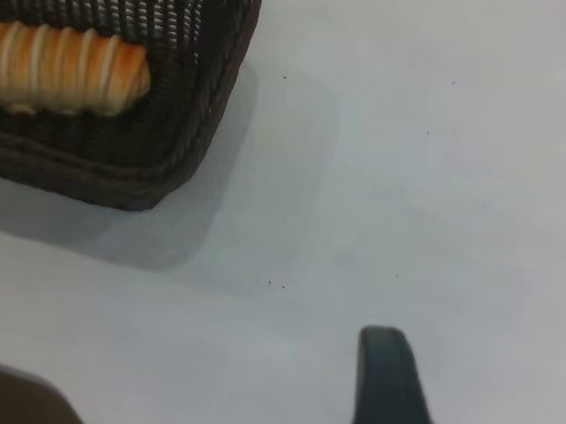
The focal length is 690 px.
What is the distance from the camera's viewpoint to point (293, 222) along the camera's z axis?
1.601 ft

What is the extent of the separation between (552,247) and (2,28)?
0.412 meters

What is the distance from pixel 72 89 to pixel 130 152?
0.187ft

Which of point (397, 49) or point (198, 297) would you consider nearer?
point (198, 297)

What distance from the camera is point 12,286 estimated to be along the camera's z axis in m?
0.441

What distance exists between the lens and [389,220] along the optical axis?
0.498 meters

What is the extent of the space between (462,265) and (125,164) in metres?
0.243

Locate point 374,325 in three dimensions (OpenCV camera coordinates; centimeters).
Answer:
(5.9, 7.4, 45.8)

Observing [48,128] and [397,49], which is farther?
[397,49]

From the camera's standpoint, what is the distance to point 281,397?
427 millimetres

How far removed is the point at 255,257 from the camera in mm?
471

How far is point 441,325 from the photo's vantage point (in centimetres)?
46.3

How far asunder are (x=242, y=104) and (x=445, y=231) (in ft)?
0.586

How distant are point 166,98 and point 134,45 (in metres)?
0.044

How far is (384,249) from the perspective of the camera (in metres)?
0.486

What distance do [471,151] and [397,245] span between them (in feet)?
0.346

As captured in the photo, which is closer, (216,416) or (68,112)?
(216,416)

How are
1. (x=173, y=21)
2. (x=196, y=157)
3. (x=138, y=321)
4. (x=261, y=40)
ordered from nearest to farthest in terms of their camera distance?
(x=196, y=157) < (x=138, y=321) < (x=173, y=21) < (x=261, y=40)

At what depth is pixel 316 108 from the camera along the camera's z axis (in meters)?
0.541

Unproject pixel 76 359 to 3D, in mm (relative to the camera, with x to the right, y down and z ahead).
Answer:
(-126, 90, 424)

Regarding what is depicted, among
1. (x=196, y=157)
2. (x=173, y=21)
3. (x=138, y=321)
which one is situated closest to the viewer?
(x=196, y=157)

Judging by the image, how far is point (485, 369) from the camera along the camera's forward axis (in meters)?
0.452

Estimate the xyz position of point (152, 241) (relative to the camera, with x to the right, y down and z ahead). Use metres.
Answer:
(-0.088, 0.020, 0.468)
